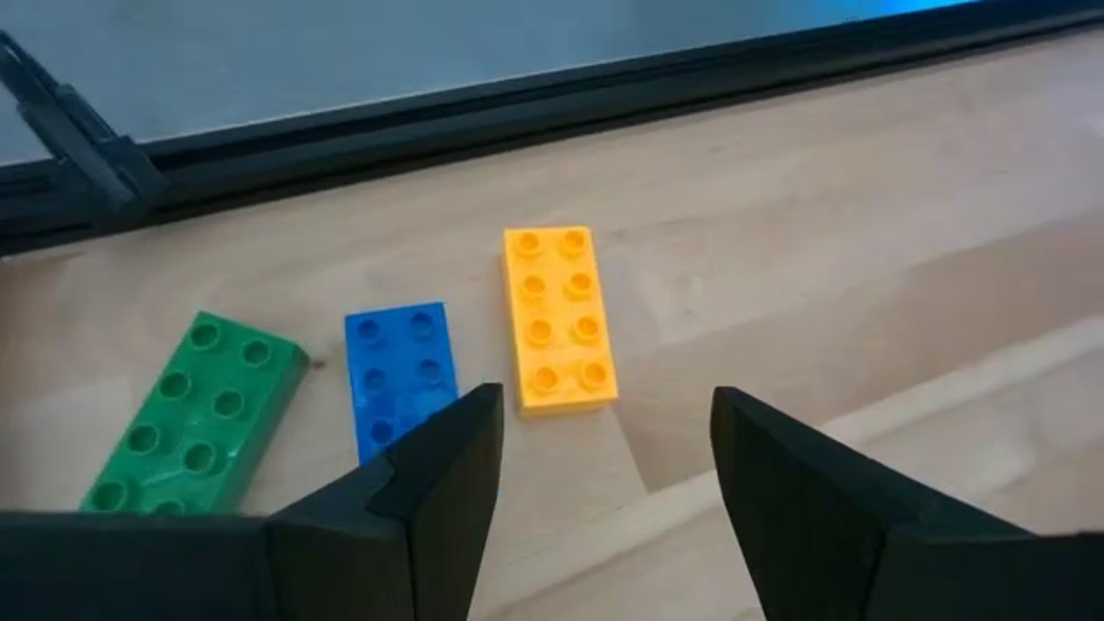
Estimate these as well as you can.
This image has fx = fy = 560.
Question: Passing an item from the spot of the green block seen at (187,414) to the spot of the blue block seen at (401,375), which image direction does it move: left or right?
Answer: right

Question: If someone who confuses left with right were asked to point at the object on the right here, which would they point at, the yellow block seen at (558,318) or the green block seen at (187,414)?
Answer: the green block

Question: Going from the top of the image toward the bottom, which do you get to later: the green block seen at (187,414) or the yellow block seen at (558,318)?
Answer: the green block

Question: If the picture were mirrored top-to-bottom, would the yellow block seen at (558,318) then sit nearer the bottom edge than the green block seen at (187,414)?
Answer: yes

